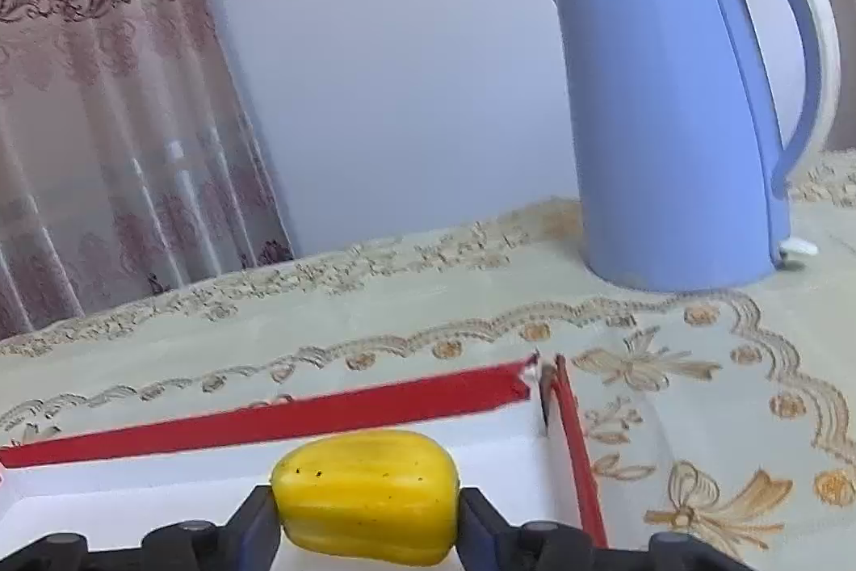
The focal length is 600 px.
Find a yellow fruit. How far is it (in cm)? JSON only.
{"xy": [362, 494], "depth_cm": 12.8}
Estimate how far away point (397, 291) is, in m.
0.461
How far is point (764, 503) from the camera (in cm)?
17.7
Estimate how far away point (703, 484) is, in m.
0.195
